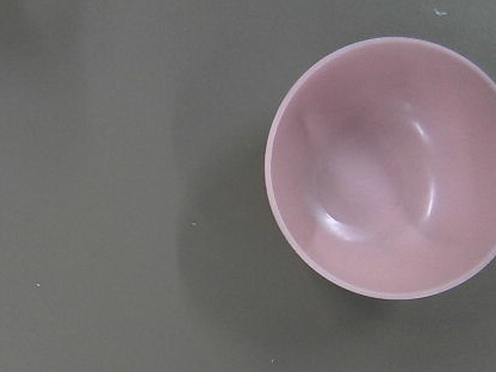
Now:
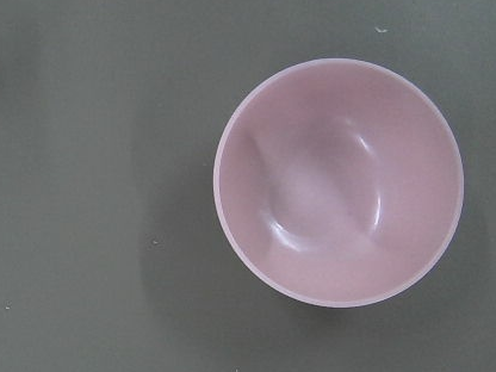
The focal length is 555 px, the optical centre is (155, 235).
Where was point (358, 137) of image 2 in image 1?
[414, 123]
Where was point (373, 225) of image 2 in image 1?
[425, 217]
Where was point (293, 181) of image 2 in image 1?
[342, 167]
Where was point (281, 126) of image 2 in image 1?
[333, 108]
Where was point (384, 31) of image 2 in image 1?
[444, 13]
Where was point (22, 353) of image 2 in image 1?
[51, 332]
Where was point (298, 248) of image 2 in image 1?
[343, 237]
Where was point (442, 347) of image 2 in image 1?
[487, 346]
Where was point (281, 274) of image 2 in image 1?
[328, 263]
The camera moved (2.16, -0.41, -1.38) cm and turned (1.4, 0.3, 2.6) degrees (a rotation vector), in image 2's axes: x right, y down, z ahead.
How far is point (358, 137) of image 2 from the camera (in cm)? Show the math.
In image 1: (414, 123)
Lens distortion: small
Corrected for the turn = (414, 123) rotated by (-1.4, -0.3, -2.6) degrees = (404, 126)
Disparity in x = 404 − 358 = 46 px
Pixels from centre = 404 − 155 = 249 px
Depth = (focal length × move right − pixels from centre × move ahead) / disparity = (555 × 2.16 − 249 × (-1.38)) / 46 = (1198.8 − (-343.62)) / 46 = 1542.42 / 46 = 33.5 cm
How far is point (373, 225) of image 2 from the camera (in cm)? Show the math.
In image 1: (425, 217)
Lens distortion: small
Corrected for the turn = (425, 217) rotated by (-1.4, -0.3, -2.6) degrees = (420, 218)
Disparity in x = 420 − 373 = 47 px
Pixels from centre = 420 − 155 = 265 px
Depth = (focal length × move right − pixels from centre × move ahead) / disparity = (555 × 2.16 − 265 × (-1.38)) / 47 = (1198.8 − (-365.7)) / 47 = 1564.5 / 47 = 33.3 cm
